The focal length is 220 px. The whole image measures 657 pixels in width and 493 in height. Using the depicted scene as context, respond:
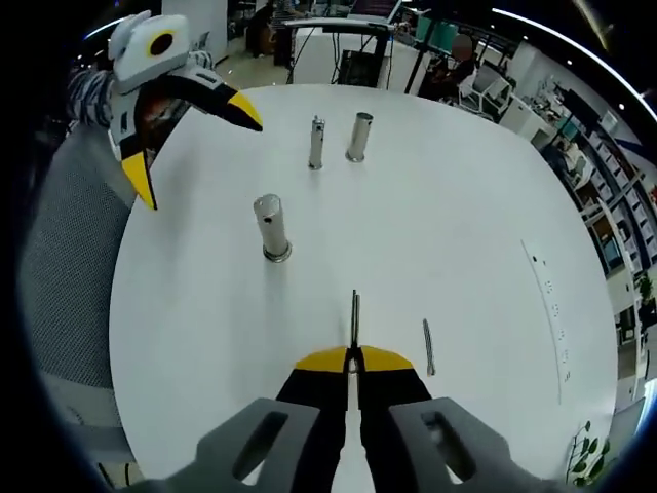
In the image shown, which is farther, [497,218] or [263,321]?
[497,218]

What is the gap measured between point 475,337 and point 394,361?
150mm

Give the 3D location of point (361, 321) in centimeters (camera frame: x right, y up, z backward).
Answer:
(1.7, -5.9, -17.5)

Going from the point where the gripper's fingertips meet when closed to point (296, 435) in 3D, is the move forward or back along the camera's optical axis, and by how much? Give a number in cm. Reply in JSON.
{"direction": "back", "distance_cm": 8.4}

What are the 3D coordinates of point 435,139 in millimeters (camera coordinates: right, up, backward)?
(175, 209, -340)

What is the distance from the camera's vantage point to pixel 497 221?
266mm

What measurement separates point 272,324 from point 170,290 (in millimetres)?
109

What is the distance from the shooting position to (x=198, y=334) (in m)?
0.147

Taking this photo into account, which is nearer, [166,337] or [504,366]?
[166,337]

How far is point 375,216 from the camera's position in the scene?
0.750ft

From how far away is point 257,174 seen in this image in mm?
234

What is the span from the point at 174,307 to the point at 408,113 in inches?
19.71

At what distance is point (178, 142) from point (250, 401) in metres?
0.383

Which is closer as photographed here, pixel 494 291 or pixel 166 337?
pixel 166 337

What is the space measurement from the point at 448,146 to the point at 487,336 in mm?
328

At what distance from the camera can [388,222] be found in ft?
0.746

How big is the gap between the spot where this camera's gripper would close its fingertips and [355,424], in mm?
77

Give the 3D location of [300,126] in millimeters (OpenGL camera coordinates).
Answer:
(-63, 191, -292)

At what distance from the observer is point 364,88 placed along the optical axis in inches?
16.17

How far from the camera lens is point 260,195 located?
0.220 meters

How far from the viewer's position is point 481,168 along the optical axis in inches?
12.86

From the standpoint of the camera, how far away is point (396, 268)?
0.668 feet

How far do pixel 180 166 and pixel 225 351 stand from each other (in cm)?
25.5

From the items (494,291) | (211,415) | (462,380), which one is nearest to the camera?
(211,415)

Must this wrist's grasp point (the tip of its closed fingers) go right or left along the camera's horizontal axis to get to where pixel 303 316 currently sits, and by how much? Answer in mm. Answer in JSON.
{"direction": "left", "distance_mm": 35}

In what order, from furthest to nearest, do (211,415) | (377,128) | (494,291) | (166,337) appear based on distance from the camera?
(377,128) > (494,291) > (166,337) > (211,415)

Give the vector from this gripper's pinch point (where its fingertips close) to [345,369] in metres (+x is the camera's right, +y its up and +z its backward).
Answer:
(-0.002, 0.010, 0.040)
